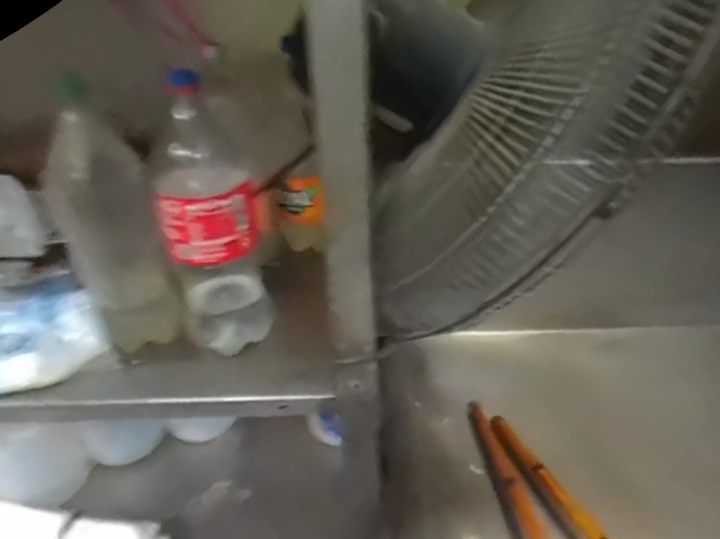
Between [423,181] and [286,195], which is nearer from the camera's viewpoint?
[423,181]

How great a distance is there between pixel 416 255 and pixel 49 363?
400mm

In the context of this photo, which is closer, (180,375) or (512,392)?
(180,375)

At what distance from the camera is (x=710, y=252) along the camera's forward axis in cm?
89.5

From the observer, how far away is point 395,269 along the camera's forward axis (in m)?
0.475

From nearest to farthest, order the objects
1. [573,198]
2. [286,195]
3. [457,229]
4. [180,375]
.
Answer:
[457,229] < [573,198] < [180,375] < [286,195]

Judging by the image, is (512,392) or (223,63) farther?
(512,392)

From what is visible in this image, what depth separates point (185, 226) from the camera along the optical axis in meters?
0.486

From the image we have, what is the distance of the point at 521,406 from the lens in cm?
90.9

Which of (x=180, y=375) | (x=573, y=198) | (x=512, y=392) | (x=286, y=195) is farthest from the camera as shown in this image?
(x=512, y=392)

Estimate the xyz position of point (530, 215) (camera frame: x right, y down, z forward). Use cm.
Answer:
(15.4, -4.9, 44.5)

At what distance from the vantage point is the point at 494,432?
0.739m

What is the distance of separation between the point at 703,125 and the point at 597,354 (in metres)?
0.468

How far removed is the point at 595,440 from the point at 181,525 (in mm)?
737

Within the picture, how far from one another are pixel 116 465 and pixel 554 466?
81.7 cm

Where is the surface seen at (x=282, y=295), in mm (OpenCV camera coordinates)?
(-111, 37, 710)

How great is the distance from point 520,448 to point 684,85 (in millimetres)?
538

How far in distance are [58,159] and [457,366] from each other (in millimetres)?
732

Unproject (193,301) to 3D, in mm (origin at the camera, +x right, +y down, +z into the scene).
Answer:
(-186, 36, 553)

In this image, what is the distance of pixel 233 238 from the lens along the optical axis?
50.6 cm

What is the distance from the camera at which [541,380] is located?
90.4cm

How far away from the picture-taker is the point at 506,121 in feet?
1.213

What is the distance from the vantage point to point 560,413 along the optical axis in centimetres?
87.8
